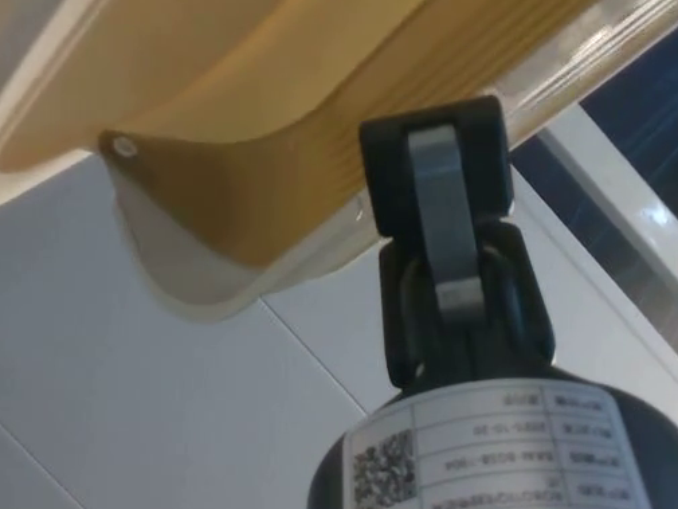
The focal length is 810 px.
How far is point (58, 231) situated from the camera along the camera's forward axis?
3.978ft

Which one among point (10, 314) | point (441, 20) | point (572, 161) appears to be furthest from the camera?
point (572, 161)

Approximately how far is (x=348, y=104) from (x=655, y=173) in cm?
185.7

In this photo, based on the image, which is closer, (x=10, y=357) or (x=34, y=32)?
(x=34, y=32)

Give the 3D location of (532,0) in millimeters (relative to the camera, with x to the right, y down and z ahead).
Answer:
(74, -98, 319)

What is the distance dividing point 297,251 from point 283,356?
912 mm

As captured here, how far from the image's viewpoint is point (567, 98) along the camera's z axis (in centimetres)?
31.6

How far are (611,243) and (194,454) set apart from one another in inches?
39.40

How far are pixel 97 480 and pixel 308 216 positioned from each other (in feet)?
3.270

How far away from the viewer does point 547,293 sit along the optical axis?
1292 millimetres

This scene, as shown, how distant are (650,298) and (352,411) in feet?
2.690

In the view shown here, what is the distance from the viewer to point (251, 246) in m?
0.413

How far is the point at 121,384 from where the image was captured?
125.3 cm

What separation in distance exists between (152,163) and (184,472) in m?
0.961

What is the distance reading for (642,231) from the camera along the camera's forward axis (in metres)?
1.738

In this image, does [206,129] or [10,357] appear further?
[10,357]

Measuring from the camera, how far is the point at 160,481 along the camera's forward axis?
127.8cm

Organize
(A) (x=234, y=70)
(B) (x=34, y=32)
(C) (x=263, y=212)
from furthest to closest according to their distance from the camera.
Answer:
(A) (x=234, y=70), (C) (x=263, y=212), (B) (x=34, y=32)

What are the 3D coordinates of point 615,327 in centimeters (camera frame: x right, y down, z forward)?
(44.0, 11.6, 131.3)

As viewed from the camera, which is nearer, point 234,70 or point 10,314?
point 234,70

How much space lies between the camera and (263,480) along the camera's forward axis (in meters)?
1.299

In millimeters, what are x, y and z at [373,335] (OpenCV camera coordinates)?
(56, 128, 1297)

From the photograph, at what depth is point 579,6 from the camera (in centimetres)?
29.5
